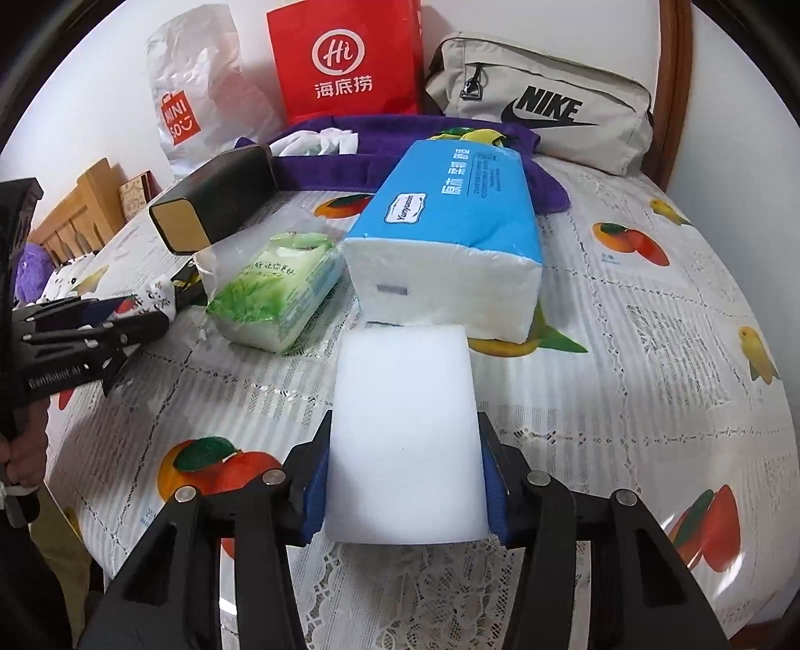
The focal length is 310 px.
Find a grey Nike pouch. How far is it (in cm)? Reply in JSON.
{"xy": [590, 116], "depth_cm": 28.4}
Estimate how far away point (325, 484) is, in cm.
8.4
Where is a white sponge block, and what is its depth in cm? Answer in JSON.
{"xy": [404, 466], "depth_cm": 8.8}
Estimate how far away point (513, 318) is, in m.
0.140
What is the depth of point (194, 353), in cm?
16.0
